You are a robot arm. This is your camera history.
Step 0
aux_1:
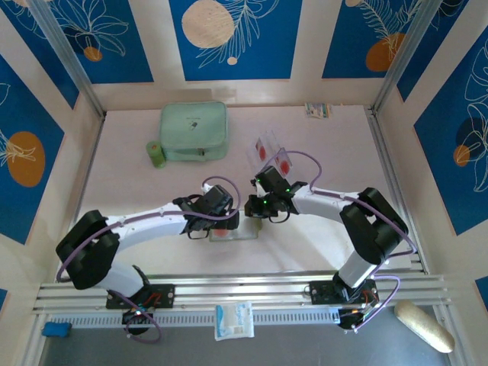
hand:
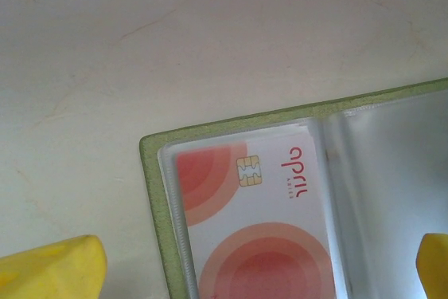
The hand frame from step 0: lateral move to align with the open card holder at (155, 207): 4.2 cm left
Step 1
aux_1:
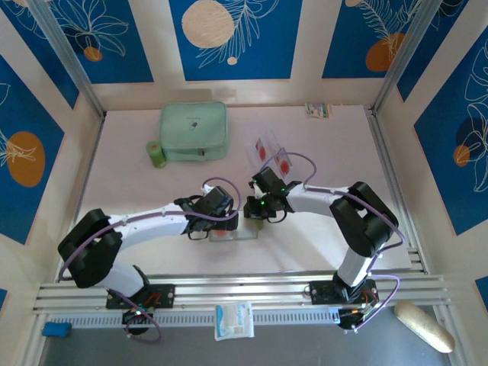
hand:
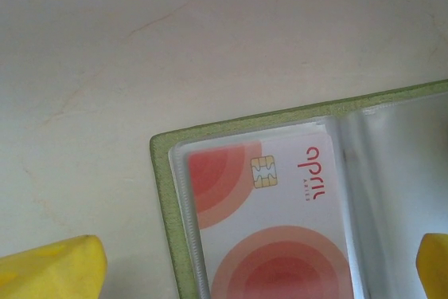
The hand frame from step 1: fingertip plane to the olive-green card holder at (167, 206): 2.9 cm
